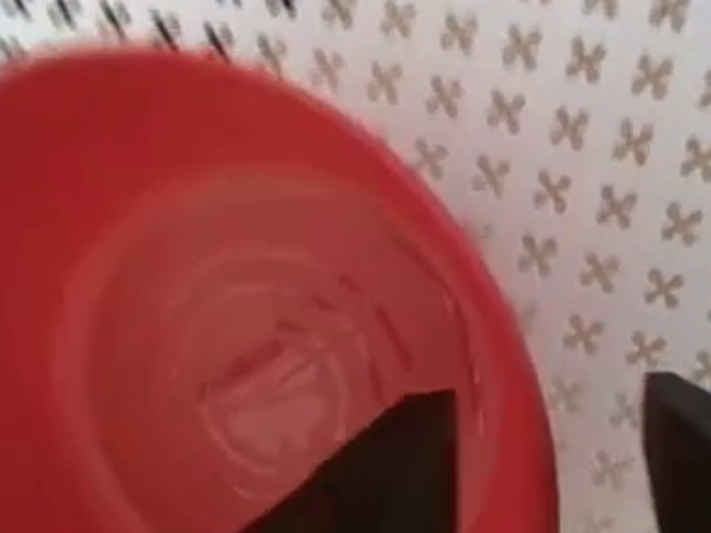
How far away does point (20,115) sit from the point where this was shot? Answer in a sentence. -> Point (20,115) sits about 5.0 inches away.
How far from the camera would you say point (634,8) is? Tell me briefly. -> Approximately 4.7 inches.
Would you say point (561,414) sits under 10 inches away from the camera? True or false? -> true
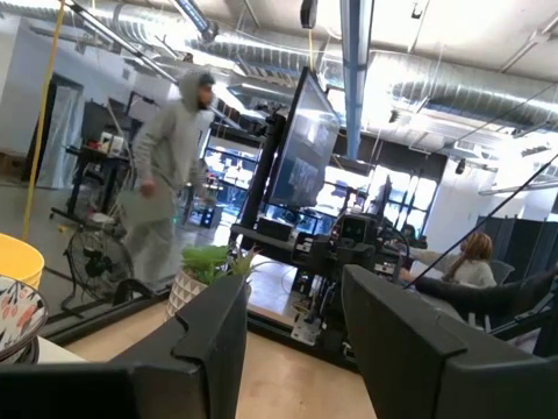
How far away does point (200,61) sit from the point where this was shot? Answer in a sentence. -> Point (200,61) sits about 191.9 inches away.
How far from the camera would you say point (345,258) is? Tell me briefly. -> Approximately 23.4 inches.
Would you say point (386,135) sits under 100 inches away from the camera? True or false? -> false
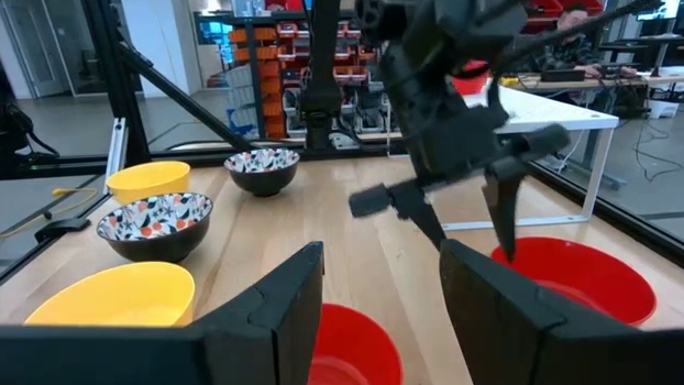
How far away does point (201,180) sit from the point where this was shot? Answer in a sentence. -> Point (201,180) sits about 25.8 inches away.
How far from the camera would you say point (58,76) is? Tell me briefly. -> Approximately 181.1 inches.
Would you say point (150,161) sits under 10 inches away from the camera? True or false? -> false
